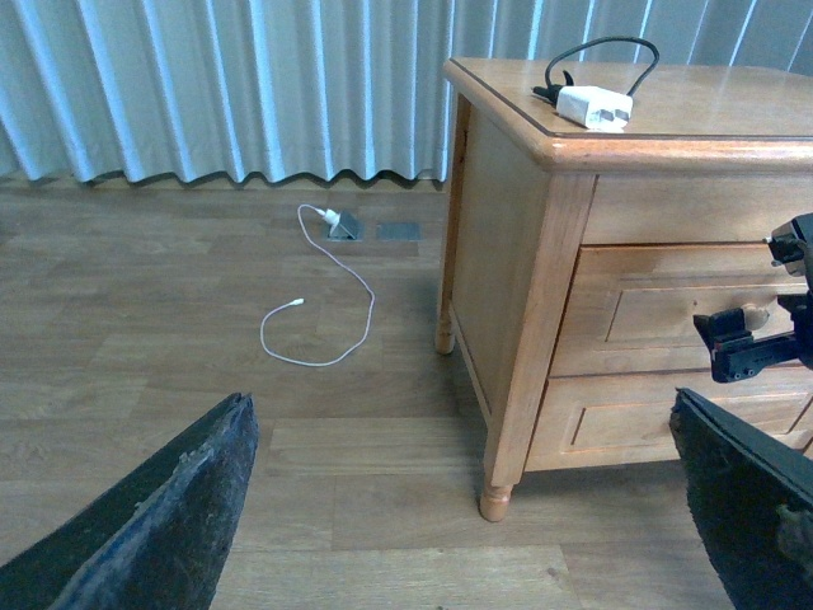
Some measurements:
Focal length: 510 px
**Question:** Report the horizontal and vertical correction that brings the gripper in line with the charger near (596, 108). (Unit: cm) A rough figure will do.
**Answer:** 13 centimeters to the right, 1 centimeter up

